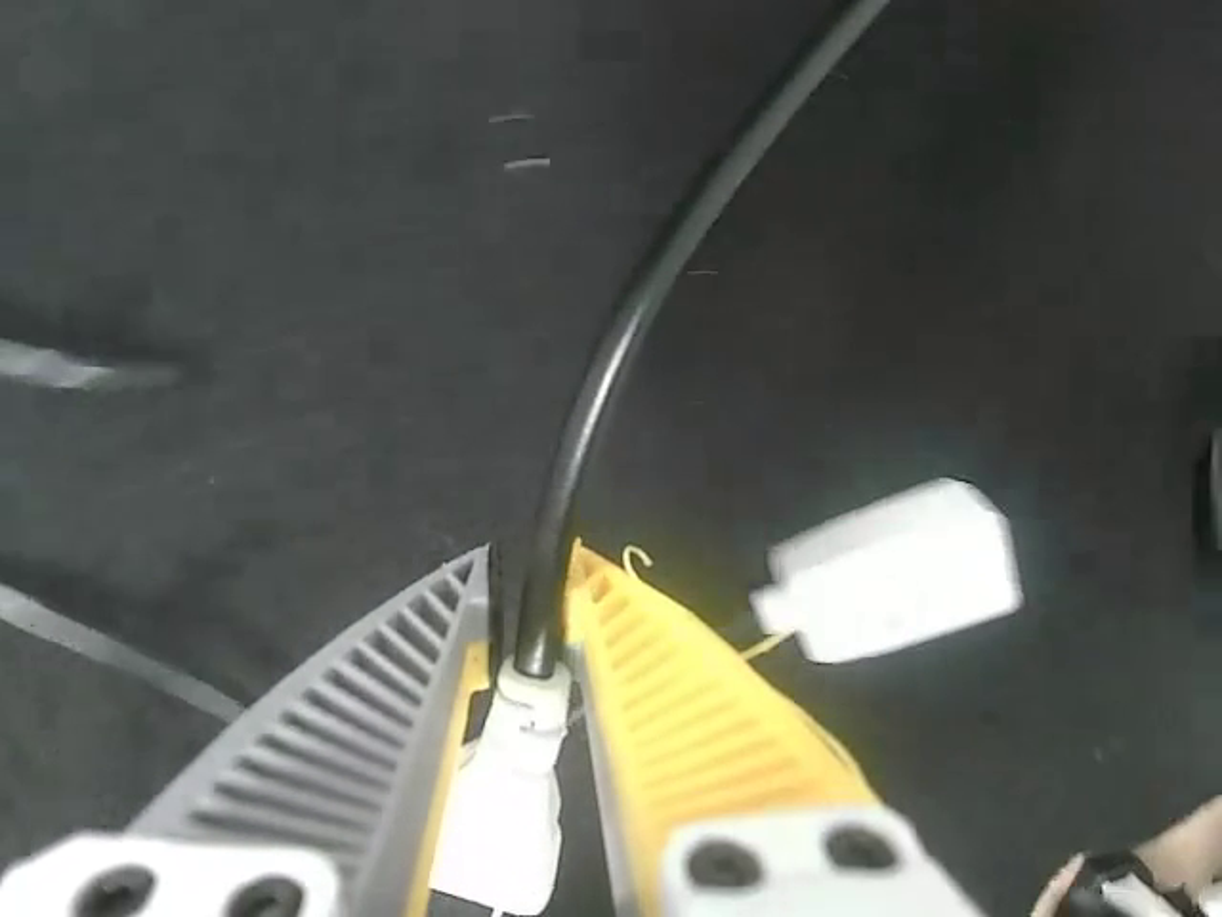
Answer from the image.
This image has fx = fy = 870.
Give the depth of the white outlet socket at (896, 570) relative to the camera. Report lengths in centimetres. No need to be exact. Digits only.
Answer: 21
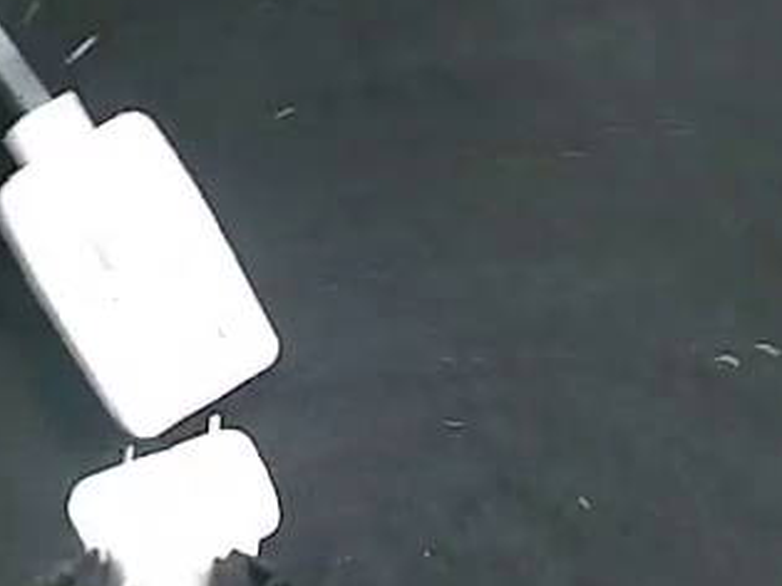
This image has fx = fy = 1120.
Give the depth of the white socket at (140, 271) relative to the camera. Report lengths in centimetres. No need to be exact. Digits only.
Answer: 19
